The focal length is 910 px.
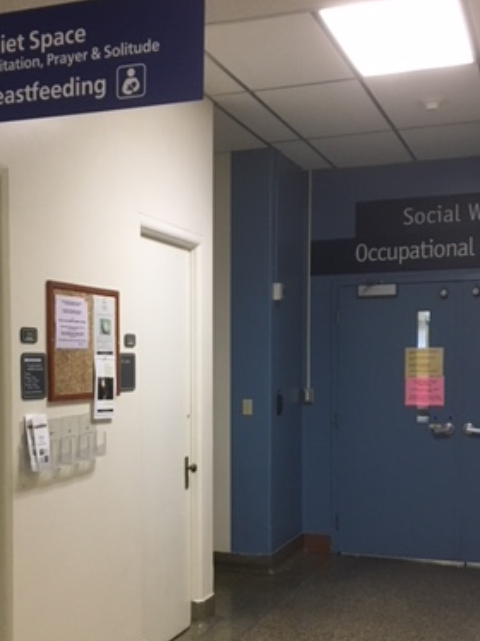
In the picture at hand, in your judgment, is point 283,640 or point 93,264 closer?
point 93,264

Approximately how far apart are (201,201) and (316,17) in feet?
4.65

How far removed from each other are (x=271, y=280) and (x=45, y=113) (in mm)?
3576

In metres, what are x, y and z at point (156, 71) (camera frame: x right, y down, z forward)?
(-0.25, -0.73, 2.74)

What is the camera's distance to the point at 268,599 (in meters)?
5.61

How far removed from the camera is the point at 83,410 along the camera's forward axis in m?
3.84

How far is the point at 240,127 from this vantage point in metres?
5.76

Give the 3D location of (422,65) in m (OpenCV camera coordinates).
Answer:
(0.88, -1.23, 4.64)

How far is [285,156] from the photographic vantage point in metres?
6.58

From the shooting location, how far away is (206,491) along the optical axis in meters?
5.15

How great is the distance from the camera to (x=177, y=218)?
15.7 ft

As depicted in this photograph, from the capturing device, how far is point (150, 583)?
453 cm

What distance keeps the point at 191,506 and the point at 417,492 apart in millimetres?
2338

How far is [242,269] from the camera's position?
6.40 metres

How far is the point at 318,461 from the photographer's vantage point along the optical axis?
7.04 metres

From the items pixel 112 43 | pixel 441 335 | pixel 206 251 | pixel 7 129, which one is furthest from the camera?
pixel 441 335

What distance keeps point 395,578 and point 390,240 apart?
8.08 ft

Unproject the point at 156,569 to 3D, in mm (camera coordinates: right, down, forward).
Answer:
(-429, 1293, 4611)

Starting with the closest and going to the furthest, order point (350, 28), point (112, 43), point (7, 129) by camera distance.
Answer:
point (112, 43), point (7, 129), point (350, 28)

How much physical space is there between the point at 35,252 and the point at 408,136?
330 centimetres

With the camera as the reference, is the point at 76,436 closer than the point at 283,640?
Yes

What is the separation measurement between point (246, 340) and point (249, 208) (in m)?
0.91

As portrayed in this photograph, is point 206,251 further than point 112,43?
Yes
